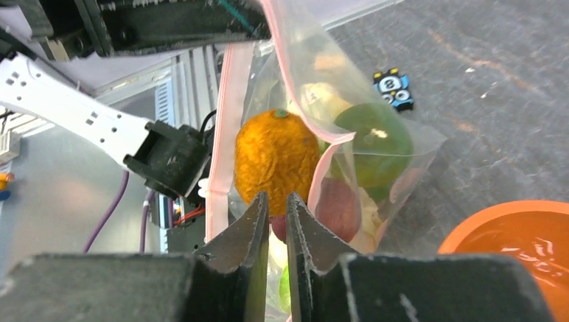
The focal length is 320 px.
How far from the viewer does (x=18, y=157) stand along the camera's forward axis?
641mm

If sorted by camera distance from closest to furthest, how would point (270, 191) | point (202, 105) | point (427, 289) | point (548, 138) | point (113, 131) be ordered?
point (427, 289)
point (270, 191)
point (113, 131)
point (548, 138)
point (202, 105)

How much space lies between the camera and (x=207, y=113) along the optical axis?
558 millimetres

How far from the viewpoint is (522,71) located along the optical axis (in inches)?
17.34

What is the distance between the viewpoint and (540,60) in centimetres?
44.1

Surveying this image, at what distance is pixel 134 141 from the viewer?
36.5 cm

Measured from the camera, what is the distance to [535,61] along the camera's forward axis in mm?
442

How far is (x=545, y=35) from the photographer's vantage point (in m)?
0.46

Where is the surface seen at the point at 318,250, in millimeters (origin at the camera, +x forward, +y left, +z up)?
(81, -9, -23)

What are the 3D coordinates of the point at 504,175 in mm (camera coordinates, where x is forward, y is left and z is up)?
(390, -269, -18)

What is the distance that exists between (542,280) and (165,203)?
0.48m

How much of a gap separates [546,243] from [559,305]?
0.323ft

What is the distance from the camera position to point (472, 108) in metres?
0.44

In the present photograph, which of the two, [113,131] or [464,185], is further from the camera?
[464,185]

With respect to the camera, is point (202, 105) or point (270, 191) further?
point (202, 105)

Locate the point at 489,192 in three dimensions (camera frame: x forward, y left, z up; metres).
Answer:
(0.387, -0.248, -0.039)

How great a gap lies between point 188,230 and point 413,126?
35.3 centimetres

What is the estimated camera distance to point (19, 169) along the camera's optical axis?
0.62 metres

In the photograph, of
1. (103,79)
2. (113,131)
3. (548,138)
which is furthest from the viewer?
(103,79)

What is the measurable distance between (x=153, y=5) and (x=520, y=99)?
46.7 centimetres

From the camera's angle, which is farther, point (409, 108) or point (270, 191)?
point (409, 108)

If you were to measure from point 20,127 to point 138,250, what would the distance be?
46.0 centimetres

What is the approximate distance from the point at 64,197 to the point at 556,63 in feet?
2.63
